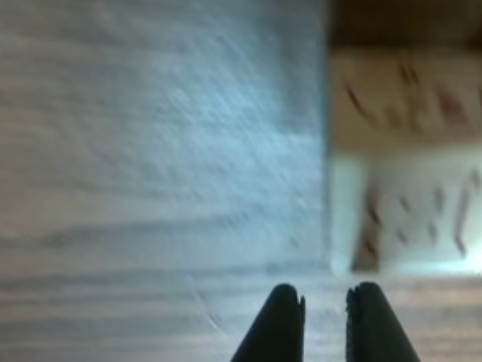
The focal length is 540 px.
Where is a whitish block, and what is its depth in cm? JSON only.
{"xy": [431, 157], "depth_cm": 7.4}
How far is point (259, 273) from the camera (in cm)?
13.9
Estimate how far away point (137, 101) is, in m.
0.107
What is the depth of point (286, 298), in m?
0.085
